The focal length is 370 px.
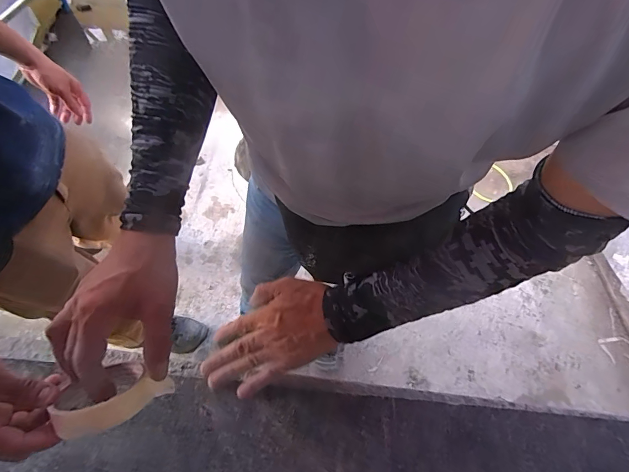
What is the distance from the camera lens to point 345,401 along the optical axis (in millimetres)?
446

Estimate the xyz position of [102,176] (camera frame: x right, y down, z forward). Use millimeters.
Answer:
(-477, -133, 826)

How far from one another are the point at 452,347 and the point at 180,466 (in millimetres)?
1135

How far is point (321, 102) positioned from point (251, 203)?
403mm

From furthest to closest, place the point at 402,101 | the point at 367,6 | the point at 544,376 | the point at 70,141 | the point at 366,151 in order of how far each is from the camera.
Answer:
1. the point at 544,376
2. the point at 70,141
3. the point at 366,151
4. the point at 402,101
5. the point at 367,6

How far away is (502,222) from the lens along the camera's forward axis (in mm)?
326

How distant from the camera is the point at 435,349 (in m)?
1.322

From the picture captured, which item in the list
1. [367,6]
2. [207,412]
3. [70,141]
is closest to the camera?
[367,6]

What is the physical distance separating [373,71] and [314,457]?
40.3 cm

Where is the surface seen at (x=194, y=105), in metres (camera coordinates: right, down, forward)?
(-0.118, -0.129, 0.360)

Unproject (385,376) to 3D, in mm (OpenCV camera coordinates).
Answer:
(243, 477, 1248)

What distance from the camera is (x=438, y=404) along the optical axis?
45.4 centimetres

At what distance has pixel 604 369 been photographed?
131.8cm

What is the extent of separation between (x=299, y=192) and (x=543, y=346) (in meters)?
1.349

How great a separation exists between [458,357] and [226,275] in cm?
90.1

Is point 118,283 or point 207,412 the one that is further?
point 207,412

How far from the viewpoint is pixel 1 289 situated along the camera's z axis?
0.567 m

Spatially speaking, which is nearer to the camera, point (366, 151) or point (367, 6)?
point (367, 6)

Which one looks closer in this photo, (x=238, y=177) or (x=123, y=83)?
(x=238, y=177)

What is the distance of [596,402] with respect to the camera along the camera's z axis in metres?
1.232

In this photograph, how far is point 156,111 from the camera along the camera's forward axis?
341 mm

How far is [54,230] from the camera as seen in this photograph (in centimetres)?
65.0

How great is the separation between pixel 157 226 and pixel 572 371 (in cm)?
149.6
